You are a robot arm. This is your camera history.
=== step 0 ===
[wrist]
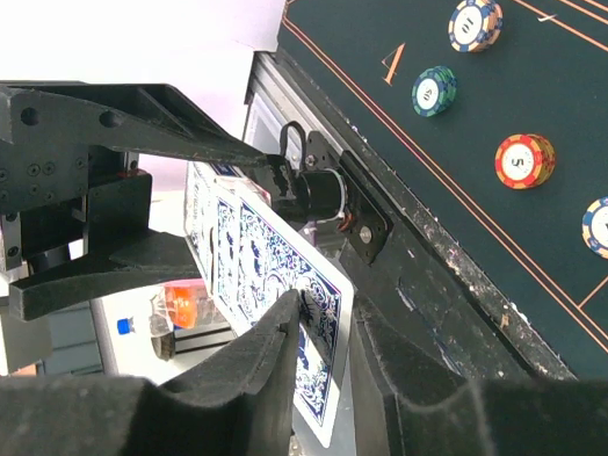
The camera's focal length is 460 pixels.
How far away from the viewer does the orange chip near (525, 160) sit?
about 32.7 cm
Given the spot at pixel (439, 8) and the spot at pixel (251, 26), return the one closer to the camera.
the spot at pixel (439, 8)
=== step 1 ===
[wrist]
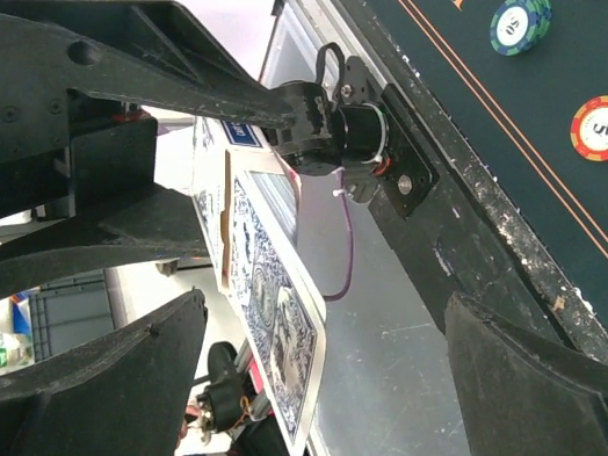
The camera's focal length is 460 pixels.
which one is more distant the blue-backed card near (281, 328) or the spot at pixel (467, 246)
the spot at pixel (467, 246)
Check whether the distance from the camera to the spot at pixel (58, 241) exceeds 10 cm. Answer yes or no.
yes
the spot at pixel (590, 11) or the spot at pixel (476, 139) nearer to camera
the spot at pixel (590, 11)
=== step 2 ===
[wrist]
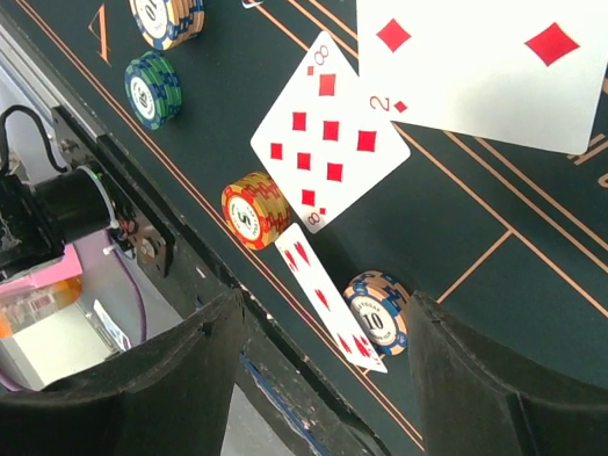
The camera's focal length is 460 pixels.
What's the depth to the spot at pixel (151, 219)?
about 41.9 cm
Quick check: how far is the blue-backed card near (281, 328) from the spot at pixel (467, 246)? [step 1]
about 32.3 cm
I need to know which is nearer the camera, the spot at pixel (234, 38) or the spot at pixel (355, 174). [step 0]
the spot at pixel (355, 174)
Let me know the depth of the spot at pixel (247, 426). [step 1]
about 105.2 cm
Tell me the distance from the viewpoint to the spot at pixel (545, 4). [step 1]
about 31.8 cm
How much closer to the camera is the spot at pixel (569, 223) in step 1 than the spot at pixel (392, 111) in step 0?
15.6 cm
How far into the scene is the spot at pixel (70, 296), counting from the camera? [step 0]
about 24.8 cm
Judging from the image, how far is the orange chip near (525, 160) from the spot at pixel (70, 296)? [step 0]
about 31.1 cm
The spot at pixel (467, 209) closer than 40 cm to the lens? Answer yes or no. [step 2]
yes
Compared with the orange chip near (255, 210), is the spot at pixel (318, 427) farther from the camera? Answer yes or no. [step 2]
yes
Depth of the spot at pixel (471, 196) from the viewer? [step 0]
about 39.9 cm
